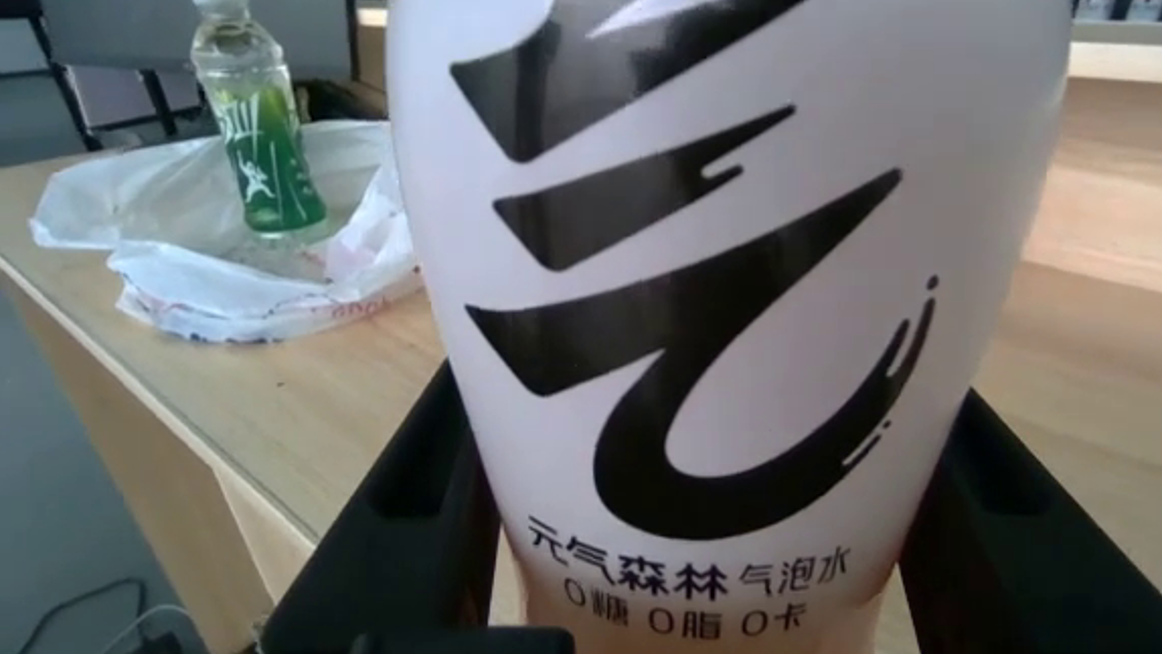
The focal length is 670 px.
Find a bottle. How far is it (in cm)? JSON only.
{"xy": [725, 241], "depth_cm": 5.5}
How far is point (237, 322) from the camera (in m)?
0.45
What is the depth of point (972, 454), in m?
0.09
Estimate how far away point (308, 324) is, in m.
0.46
